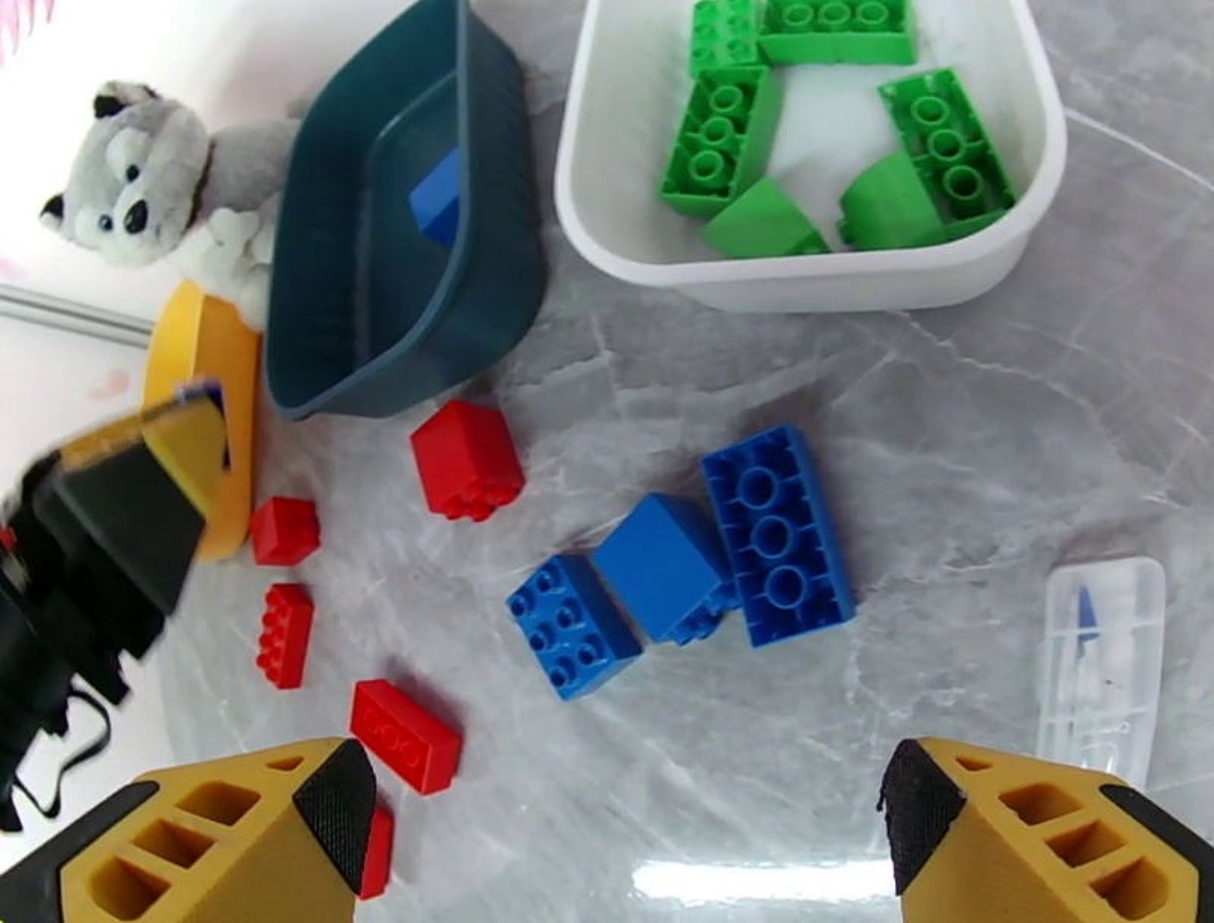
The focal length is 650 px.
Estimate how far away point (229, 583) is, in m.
0.437
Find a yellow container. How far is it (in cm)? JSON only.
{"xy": [204, 340], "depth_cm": 38.8}
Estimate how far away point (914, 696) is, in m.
0.182
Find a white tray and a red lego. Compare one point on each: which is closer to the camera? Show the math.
White tray: at (630, 88), depth ≈ 22.2 cm
Red lego: at (469, 469), depth ≈ 25.2 cm
Compare the depths: 22.2 < 25.2
Answer: white tray
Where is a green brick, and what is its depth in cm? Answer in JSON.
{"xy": [803, 31], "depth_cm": 20.2}
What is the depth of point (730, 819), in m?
0.208
